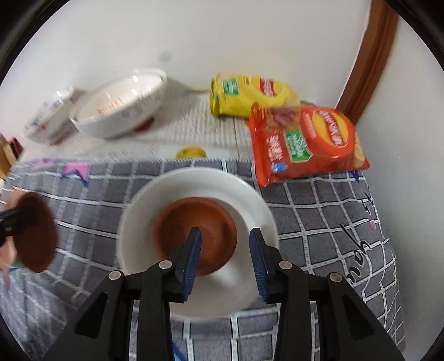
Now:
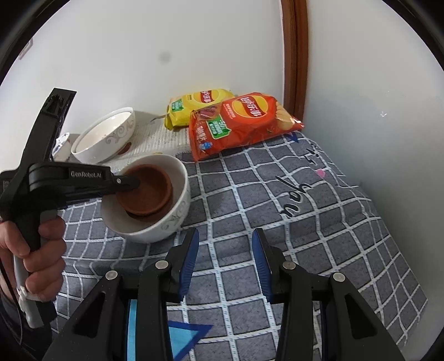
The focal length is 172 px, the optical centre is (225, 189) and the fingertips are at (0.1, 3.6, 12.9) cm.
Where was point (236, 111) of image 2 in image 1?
[317, 129]
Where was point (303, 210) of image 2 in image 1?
[363, 275]
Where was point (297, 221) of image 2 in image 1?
[356, 286]
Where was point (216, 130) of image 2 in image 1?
[296, 150]
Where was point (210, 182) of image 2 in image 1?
[277, 220]
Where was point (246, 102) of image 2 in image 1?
[327, 120]
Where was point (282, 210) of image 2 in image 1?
[348, 274]
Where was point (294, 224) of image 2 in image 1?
[353, 289]
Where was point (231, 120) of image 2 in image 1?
[312, 140]
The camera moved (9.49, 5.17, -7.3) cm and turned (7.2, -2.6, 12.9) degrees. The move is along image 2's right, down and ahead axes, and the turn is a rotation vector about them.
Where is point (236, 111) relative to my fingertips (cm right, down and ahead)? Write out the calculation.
In image 1: (317, 129)
Lens distortion: too large to triangulate
Depth ≈ 27.4 cm
Right of the camera ≈ 1.9 cm
Down from the camera ≈ -13.4 cm
Offset = (right, down, depth) − fingertips = (1.9, -13.4, 27.4) − (0.1, 3.6, 12.9) = (1.8, -17.0, 14.5) cm
Between the fingers? no
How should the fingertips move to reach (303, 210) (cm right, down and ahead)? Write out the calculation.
In image 1: (363, 275)
Lens distortion: too large to triangulate
Depth ≈ 18.5 cm
Right of the camera ≈ 9.2 cm
Down from the camera ≈ 2.5 cm
Offset = (right, down, depth) − fingertips = (9.2, 2.5, 18.5) − (0.1, 3.6, 12.9) = (9.1, -1.1, 5.6) cm
Between the fingers? no
